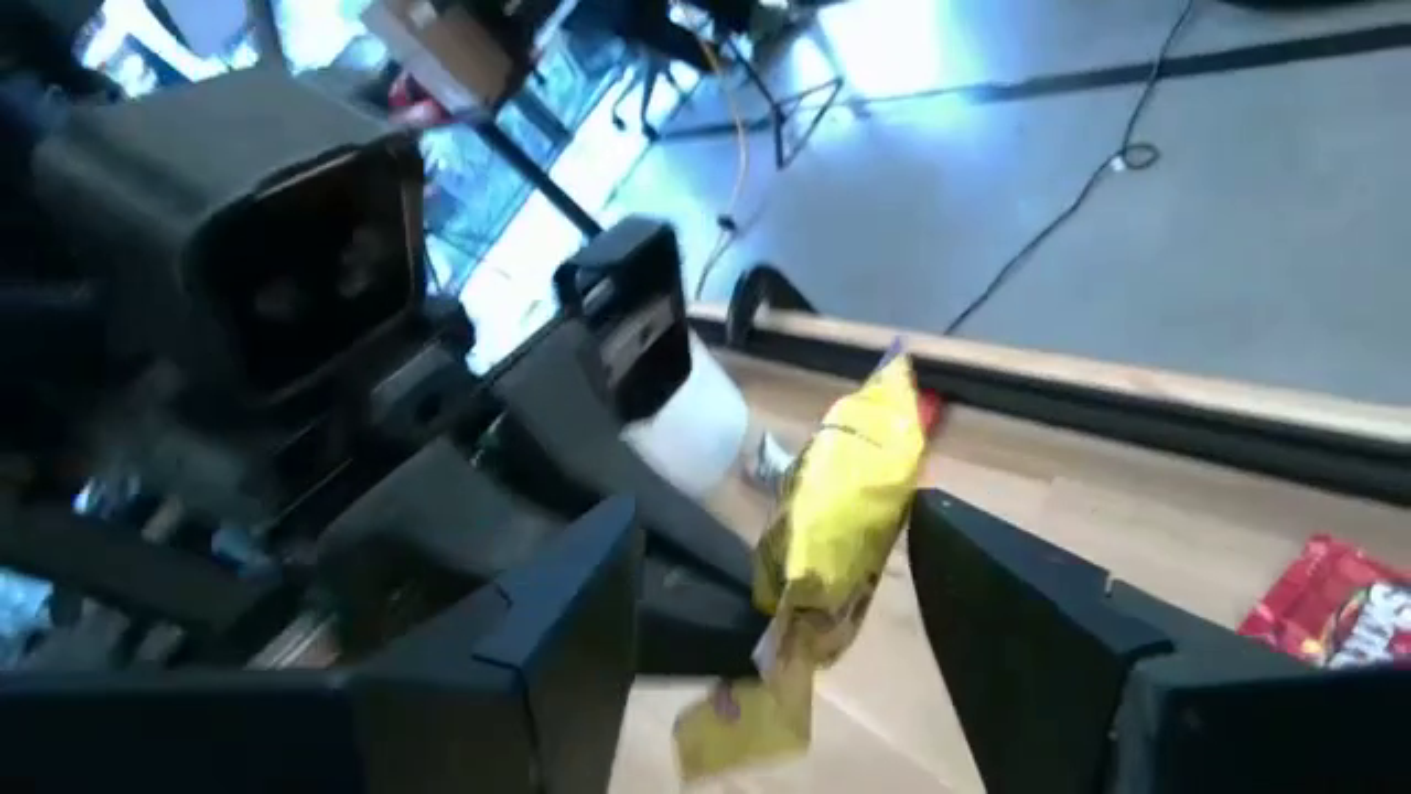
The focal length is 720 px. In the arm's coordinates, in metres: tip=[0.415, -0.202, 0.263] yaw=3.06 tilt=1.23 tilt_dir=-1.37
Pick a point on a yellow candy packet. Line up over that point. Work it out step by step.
Yellow candy packet: pixel (841, 517)
Where the gripper would land: (788, 519)
Error right in the image ≈ 0.008 m
Error up in the image ≈ -0.002 m
Image right, in the arm's axes = (cos(yaw), sin(yaw)) = (cos(3.06), sin(3.06)) = (-0.997, 0.082)
Image up, in the arm's axes = (-sin(yaw), cos(yaw)) = (-0.082, -0.997)
Move = error right × image right + error up × image up = 0.008 × (-0.997, 0.082) + (-0.002) × (-0.082, -0.997) = (-0.008, 0.003) m
Target = tip + move = (0.415, -0.202) + (-0.008, 0.003) = (0.407, -0.199) m
Length of the move = √((-0.008)² + 0.003²) = 0.009 m
Already lined up (within 0.02 m)? 0.009 < 0.02, so yes
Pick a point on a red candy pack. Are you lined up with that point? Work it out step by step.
Red candy pack: pixel (1330, 616)
Where the gripper would land: (788, 519)
Error right in the image ≈ 0.078 m
Error up in the image ≈ 0.066 m (measured in the arm's xy plane; from this camera angle, the point appears below the landing spot)
Image right, in the arm's axes = (cos(yaw), sin(yaw)) = (cos(3.06), sin(3.06)) = (-0.997, 0.082)
Image up, in the arm's axes = (-sin(yaw), cos(yaw)) = (-0.082, -0.997)
Move = error right × image right + error up × image up = 0.078 × (-0.997, 0.082) + 0.066 × (-0.082, -0.997) = (-0.083, -0.059) m
Target = tip + move = (0.415, -0.202) + (-0.083, -0.059) = (0.332, -0.261) m
Length of the move = √((-0.083)² + (-0.059)²) = 0.102 m
Lined up (within 0.02 m)? 0.102 ≥ 0.02, so no
